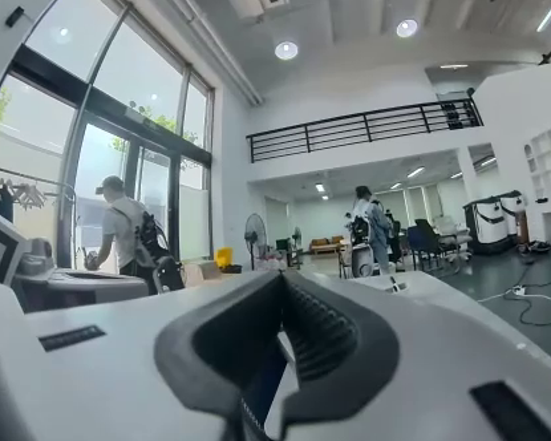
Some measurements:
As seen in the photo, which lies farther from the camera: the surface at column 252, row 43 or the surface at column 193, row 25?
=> the surface at column 252, row 43
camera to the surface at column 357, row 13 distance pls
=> about 9.8 ft
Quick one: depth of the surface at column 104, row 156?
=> about 6.1 ft
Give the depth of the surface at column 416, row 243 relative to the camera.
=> about 10.3 ft
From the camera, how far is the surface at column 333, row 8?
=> about 9.5 ft
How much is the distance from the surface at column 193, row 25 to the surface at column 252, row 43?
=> about 6.7 ft
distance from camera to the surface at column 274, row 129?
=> about 15.7 ft
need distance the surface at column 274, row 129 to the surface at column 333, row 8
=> about 11.2 ft
